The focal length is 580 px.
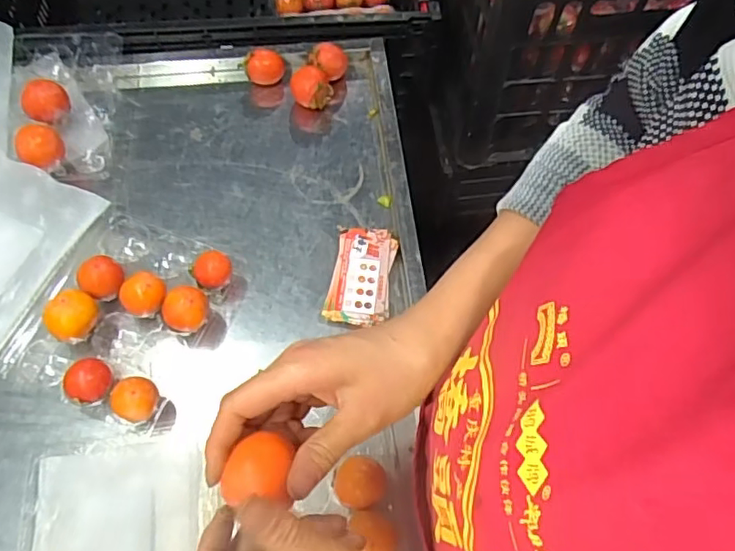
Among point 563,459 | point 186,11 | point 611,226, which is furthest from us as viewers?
point 186,11

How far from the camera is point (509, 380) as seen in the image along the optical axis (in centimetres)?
26.4

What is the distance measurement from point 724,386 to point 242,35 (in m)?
0.692

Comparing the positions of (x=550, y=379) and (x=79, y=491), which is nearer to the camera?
(x=550, y=379)

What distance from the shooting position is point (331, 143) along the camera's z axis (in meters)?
0.694

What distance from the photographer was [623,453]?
18.3cm

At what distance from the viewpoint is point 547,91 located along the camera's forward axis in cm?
73.8

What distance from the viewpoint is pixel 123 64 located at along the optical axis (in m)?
0.714

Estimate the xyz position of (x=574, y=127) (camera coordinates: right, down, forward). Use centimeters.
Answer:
(13.4, -9.6, 37.8)

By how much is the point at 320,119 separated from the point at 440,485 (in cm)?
50.8

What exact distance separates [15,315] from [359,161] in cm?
39.1

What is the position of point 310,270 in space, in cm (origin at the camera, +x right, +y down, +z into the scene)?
(-6.0, -0.6, 61.5)

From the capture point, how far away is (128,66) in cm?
71.5

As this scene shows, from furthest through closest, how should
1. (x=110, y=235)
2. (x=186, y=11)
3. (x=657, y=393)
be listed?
(x=186, y=11)
(x=110, y=235)
(x=657, y=393)

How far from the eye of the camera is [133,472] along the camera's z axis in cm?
51.4

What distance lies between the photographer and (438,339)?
1.119 ft

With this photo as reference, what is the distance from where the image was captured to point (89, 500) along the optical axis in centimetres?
50.4

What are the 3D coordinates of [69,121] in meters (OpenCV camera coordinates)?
(-0.338, -0.174, 0.656)

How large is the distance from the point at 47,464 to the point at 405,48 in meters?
0.632

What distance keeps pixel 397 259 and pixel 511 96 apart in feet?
0.939

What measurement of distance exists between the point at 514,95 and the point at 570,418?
1.969 feet

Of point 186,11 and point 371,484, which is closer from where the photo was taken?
point 371,484

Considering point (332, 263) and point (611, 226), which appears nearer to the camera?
point (611, 226)
